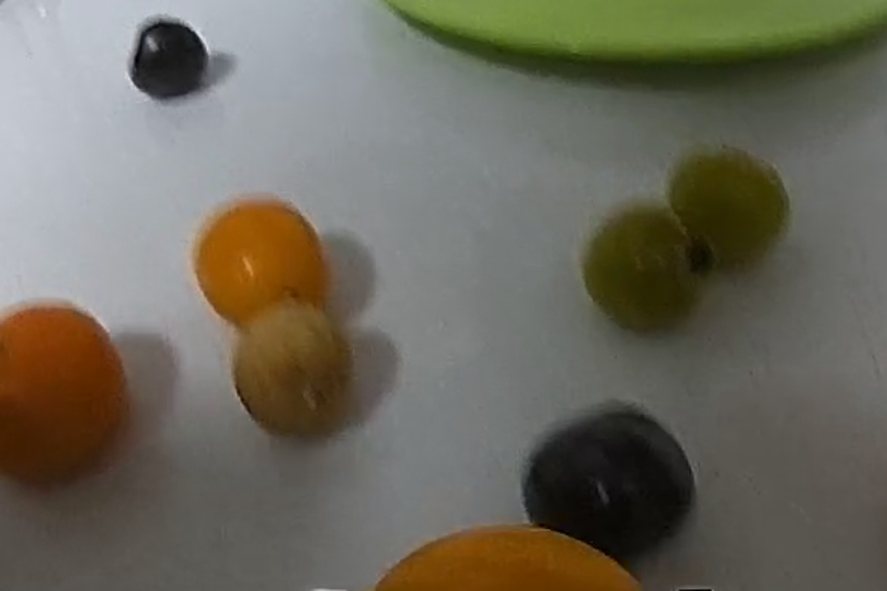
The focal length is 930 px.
Query: With the camera turned upside down around its lens axis, which side of the small tan fruit at <290, 367> would the dark wrinkled fruit at <610, 483> be on, right or left?
Result: left
Query: If the arm adds an item to the right end of the row formed by the small tan fruit at <290, 367> and the dark wrinkled fruit at <610, 483>, which one does it go next to, the small tan fruit at <290, 367> or the dark wrinkled fruit at <610, 483>?
Result: the dark wrinkled fruit
